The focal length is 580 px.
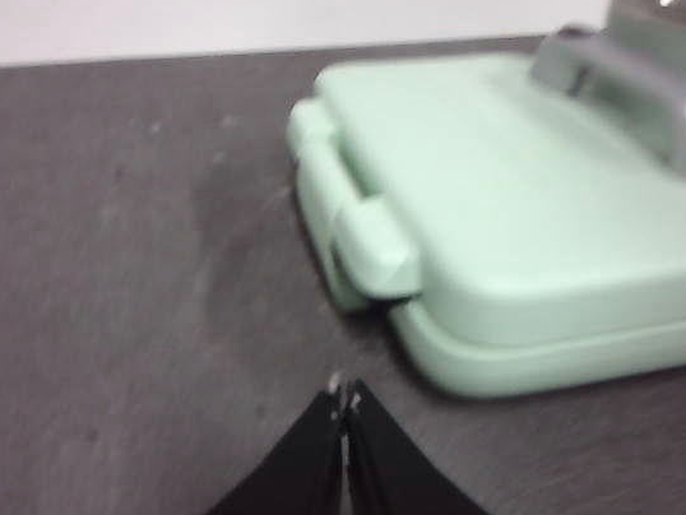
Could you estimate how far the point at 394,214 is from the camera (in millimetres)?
258

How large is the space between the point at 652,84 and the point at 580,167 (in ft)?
0.172

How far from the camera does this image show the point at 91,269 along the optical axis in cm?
34.9

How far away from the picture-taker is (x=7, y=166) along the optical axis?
449 millimetres

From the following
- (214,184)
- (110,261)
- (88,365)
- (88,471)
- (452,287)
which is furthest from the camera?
(214,184)

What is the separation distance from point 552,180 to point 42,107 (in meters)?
0.473

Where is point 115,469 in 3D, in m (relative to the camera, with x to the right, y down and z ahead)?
(-0.096, 0.089, 0.244)

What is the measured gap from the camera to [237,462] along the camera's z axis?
0.248 meters

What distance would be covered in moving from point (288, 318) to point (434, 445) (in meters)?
0.108

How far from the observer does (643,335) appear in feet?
0.799

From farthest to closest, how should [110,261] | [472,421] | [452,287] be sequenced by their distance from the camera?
[110,261], [472,421], [452,287]

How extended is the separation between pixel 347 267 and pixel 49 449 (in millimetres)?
151

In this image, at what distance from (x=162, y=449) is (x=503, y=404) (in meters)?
0.156

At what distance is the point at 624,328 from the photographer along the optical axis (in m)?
0.238

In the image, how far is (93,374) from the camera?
285mm

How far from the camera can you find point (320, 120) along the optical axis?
0.345 m

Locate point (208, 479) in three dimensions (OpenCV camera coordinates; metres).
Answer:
(-0.056, 0.093, 0.241)

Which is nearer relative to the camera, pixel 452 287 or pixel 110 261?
pixel 452 287

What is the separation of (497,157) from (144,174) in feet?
0.909

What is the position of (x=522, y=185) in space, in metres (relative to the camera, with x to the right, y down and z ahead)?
(0.082, -0.033, 0.266)

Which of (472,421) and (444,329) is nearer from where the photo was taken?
(444,329)

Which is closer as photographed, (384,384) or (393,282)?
(393,282)

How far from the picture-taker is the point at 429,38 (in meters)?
0.742
